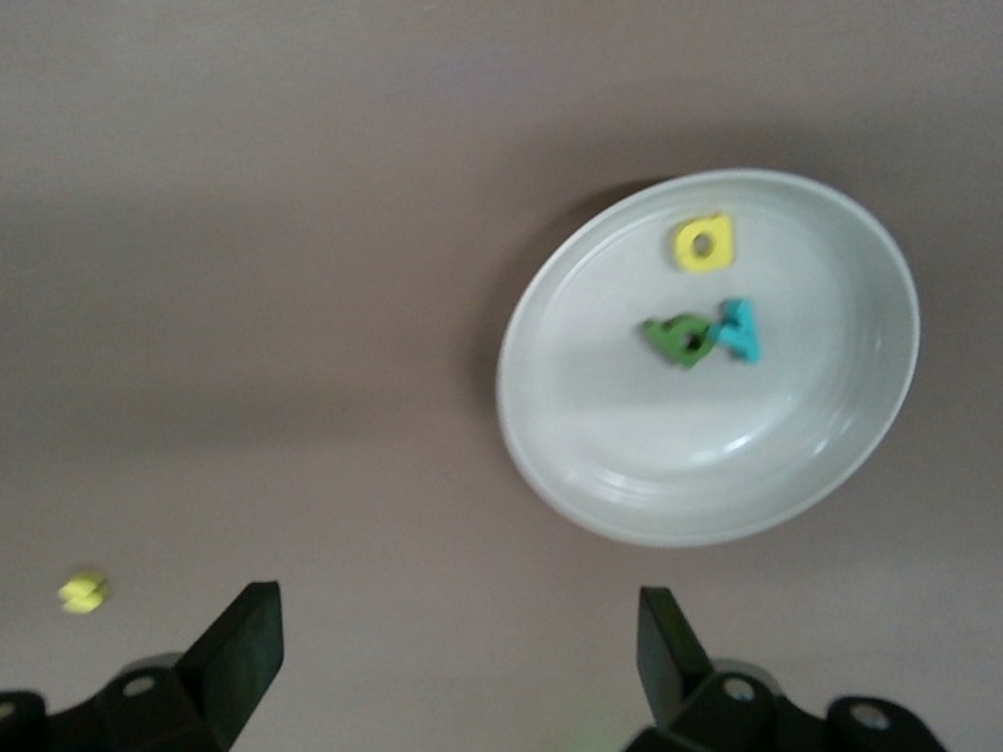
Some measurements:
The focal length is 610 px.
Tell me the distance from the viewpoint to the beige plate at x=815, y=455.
About 12.8 in from the camera.
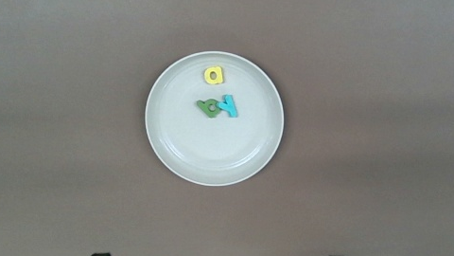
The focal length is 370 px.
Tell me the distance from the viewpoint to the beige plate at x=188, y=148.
About 21.9 in from the camera.
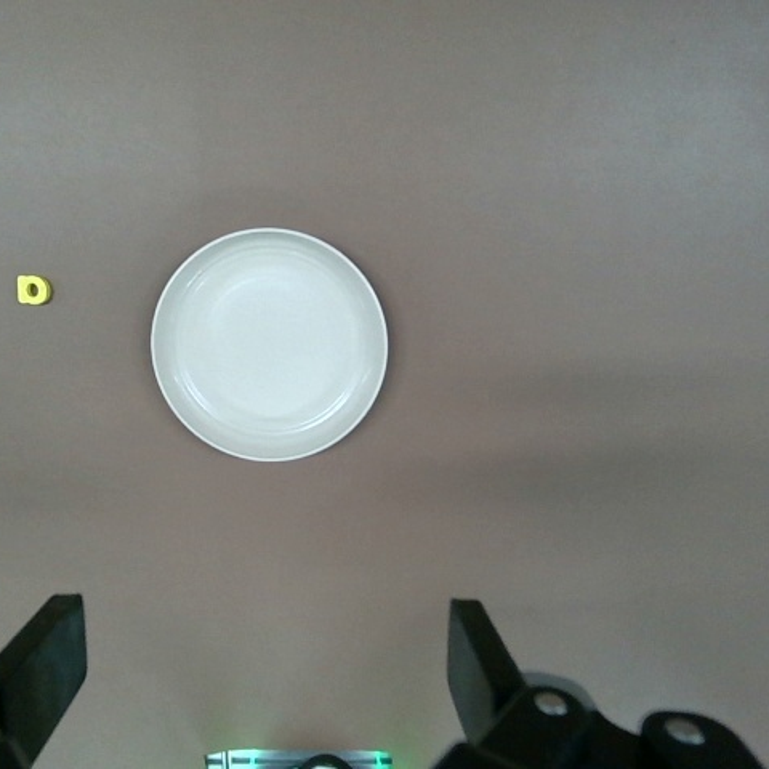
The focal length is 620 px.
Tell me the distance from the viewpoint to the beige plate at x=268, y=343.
About 21.2 in from the camera.
